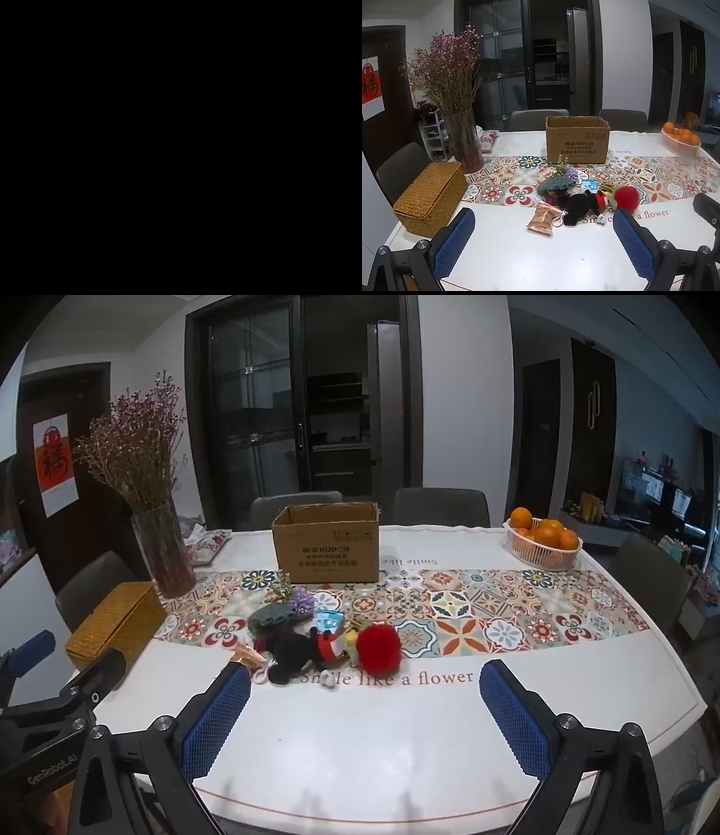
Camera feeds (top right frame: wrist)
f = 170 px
Would you say the purple yarn flower at [571, 173] sits under 30 cm away from the camera? Yes or no?
Answer:
No
Would you say the closed wicker basket at [430, 194] sits under 80 cm away from the camera? Yes or no?
Answer:
Yes
Would you say the open cardboard box at [577, 142] sits under 42 cm away from the camera? Yes or no?
Answer:
No
Would you say the yellow-black striped toy at [608, 186] sits under 70 cm away from the camera? Yes or no?
Answer:
Yes
